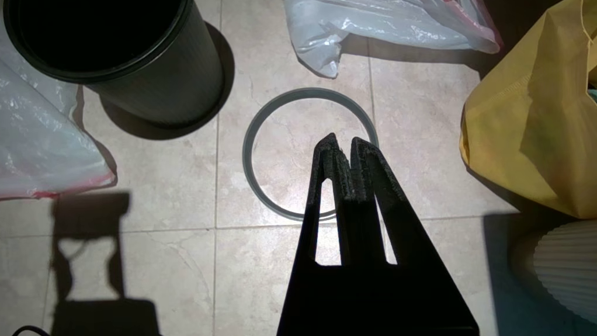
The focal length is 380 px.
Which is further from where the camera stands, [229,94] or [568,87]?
[229,94]

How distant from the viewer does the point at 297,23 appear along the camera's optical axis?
701 millimetres

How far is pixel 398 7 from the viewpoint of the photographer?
683 millimetres

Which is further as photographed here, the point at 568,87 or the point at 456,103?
the point at 456,103

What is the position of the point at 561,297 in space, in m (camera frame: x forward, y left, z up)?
(0.503, -0.368, -0.182)

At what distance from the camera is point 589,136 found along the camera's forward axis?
408 millimetres

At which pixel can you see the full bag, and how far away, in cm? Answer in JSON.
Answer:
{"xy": [365, 4], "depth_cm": 69.0}

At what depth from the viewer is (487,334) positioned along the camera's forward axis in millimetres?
617

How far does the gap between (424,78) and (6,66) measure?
77.5 centimetres

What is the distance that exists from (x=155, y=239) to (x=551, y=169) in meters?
0.668

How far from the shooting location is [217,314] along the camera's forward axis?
66.6 cm

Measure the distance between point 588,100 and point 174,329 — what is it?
0.691 metres

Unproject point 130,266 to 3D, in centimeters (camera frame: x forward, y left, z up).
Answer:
(69.9, 30.3, -17.8)

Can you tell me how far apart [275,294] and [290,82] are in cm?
40.1

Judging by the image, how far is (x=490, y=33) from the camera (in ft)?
2.083

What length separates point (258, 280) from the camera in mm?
672

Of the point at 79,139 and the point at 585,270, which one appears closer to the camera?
the point at 585,270

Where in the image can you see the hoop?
[248, 150]

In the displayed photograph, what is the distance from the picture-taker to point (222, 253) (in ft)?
2.262
